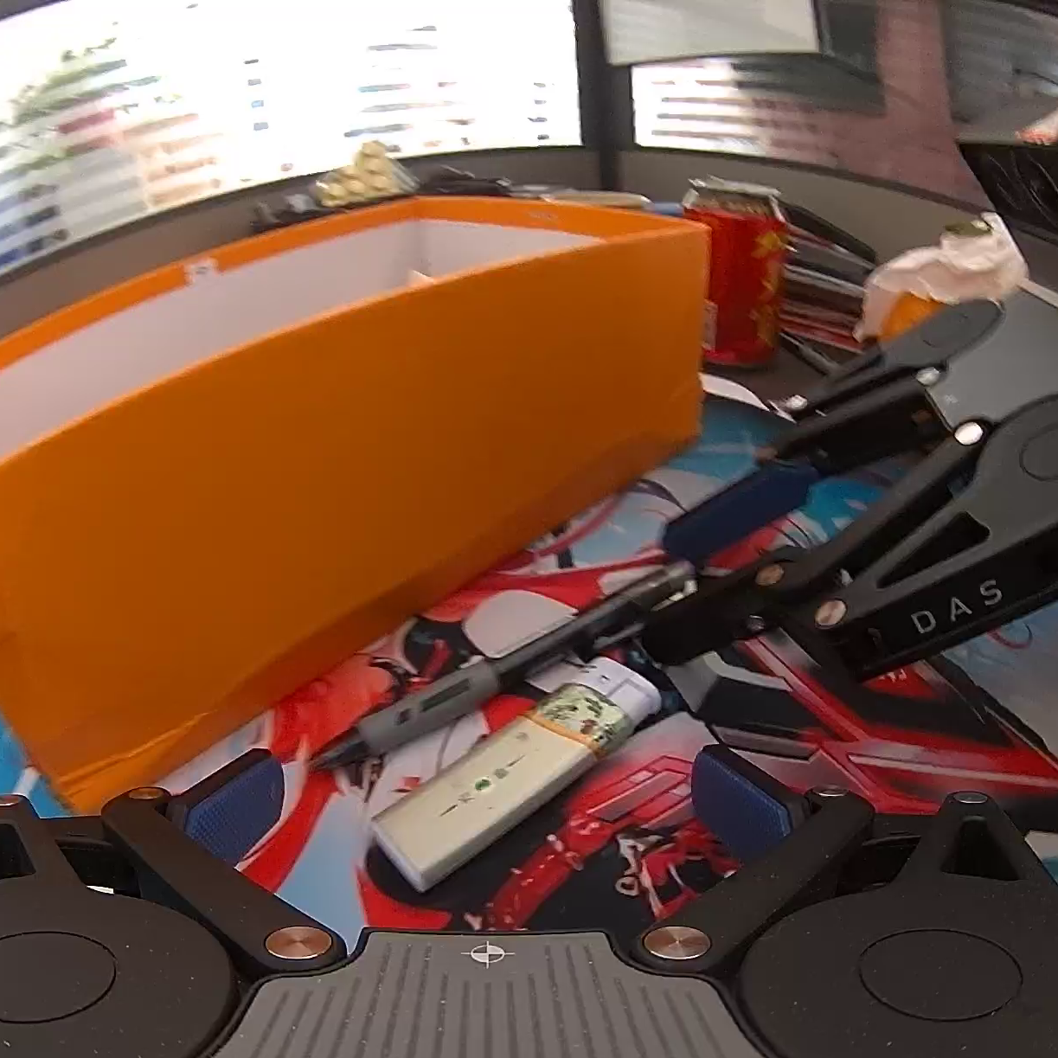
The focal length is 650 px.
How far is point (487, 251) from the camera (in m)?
0.318
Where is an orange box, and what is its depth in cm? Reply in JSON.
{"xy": [202, 482], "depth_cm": 13.3}
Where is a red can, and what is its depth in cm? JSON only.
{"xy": [746, 221], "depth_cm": 29.5}
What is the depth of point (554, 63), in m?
0.494
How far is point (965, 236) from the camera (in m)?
0.207
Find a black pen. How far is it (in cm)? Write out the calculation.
Location: (611, 618)
Opposite edges: (316, 768), (690, 580)
Apparent span = sqrt((690 - 316)^2 + (768 - 580)^2) = 419 px
True span: about 12.2 cm
Depth = focal length * true span / apparent span = 650 * 12.2 / 419 = 18.9 cm
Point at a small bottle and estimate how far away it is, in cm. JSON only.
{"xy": [520, 766], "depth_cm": 15.3}
